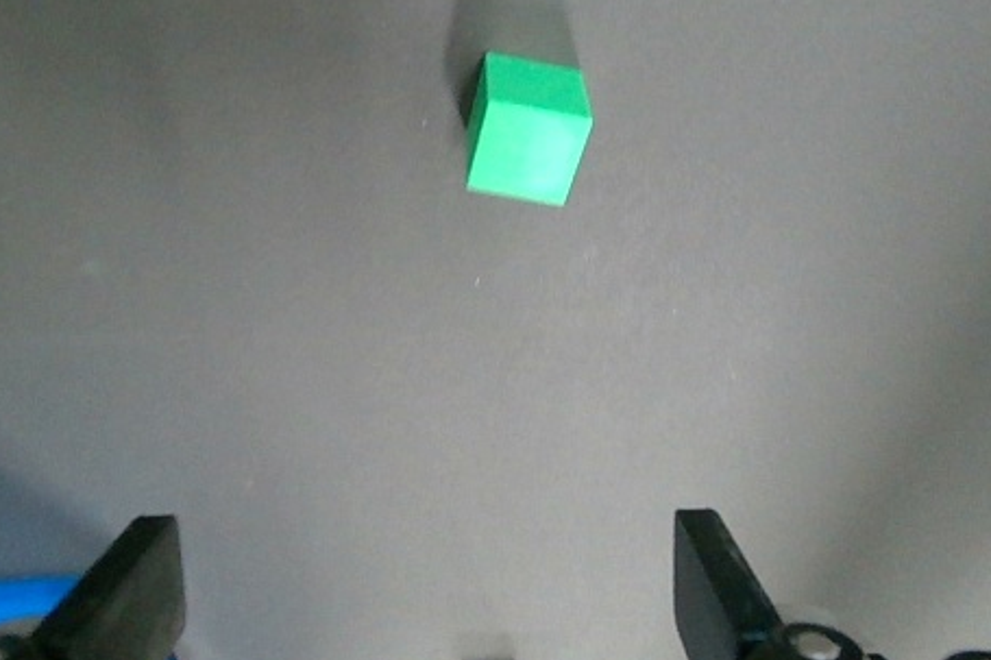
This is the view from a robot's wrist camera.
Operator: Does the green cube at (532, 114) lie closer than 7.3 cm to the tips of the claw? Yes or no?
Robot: no
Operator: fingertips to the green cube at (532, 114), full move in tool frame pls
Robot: 2.6 cm to the right, then 9.5 cm up, then 11.4 cm forward
